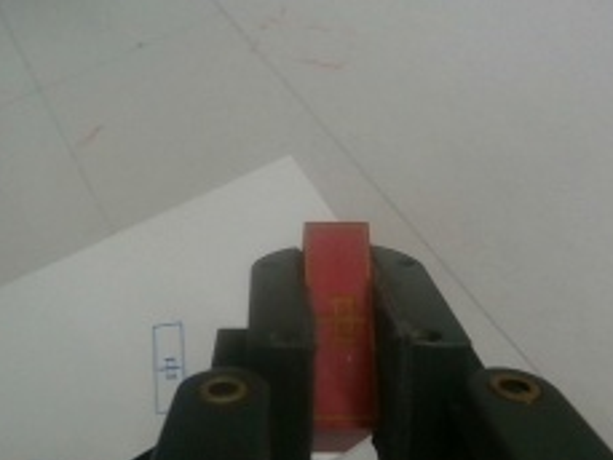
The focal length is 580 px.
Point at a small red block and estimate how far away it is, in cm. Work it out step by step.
Location: (341, 324)
Opposite edges: (335, 224), (347, 451)
Apparent size = √((347 - 335)² + (451 - 224)²) = 227 px
True size ≈ 3.8 cm
Depth = focal length · true size / apparent size = 580 · 3.8 / 227 = 9.7 cm
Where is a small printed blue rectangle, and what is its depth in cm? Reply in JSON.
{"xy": [167, 367], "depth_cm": 18.4}
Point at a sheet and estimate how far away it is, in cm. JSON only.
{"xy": [49, 346], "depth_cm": 19.1}
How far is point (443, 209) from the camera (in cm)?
20.7
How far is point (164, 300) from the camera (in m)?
0.196
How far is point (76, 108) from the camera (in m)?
0.248
